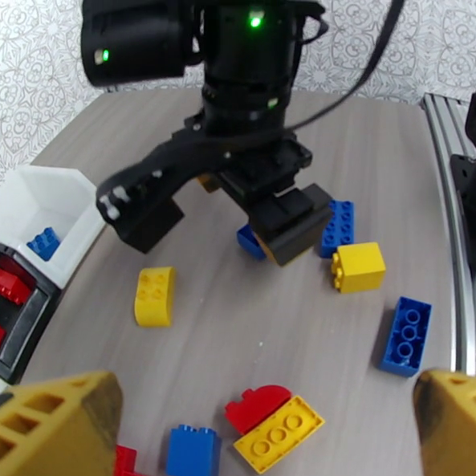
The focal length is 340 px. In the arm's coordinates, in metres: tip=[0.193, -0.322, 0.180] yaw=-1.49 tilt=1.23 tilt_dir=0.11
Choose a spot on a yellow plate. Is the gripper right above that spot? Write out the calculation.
Yellow plate: pixel (279, 433)
Where the gripper would land: (284, 447)
Error right in the picture ≈ -0.003 m
Error up in the picture ≈ 0.011 m
Picture right, in the arm's axes = (cos(yaw), sin(yaw)) = (cos(-1.49), sin(-1.49)) = (0.081, -0.997)
Picture up, in the arm's axes = (-sin(yaw), cos(yaw)) = (0.997, 0.081)
Move = error right * picture right + error up * picture up = -0.003 * (0.081, -0.997) + 0.011 * (0.997, 0.081) = (0.011, 0.004) m
Target = tip + move = (0.193, -0.322) + (0.011, 0.004) = (0.204, -0.318) m
Distance to move = sqrt(0.011^2 + 0.004^2) = 0.012 m
Lined up (within 0.02 m)? 0.012 < 0.02, so yes
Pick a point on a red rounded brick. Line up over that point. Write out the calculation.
Red rounded brick: pixel (257, 406)
Where the gripper would land: (284, 447)
Error right in the picture ≈ -0.018 m
Error up in the picture ≈ 0.030 m
Picture right, in the arm's axes = (cos(yaw), sin(yaw)) = (cos(-1.49), sin(-1.49)) = (0.081, -0.997)
Picture up, in the arm's axes = (-sin(yaw), cos(yaw)) = (0.997, 0.081)
Move = error right * picture right + error up * picture up = -0.018 * (0.081, -0.997) + 0.030 * (0.997, 0.081) = (0.028, 0.020) m
Target = tip + move = (0.193, -0.322) + (0.028, 0.020) = (0.221, -0.302) m
Distance to move = sqrt(0.028^2 + 0.020^2) = 0.034 m
Lined up before moving (within 0.02 m)? 0.034 >= 0.02, so no
